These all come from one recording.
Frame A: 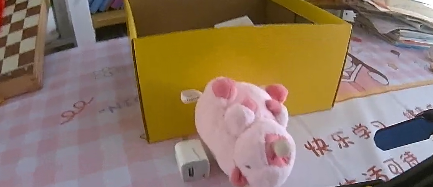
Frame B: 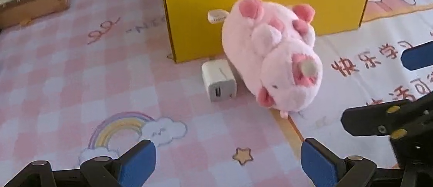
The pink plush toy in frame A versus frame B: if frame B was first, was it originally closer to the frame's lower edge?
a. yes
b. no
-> b
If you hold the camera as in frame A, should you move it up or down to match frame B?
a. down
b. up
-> a
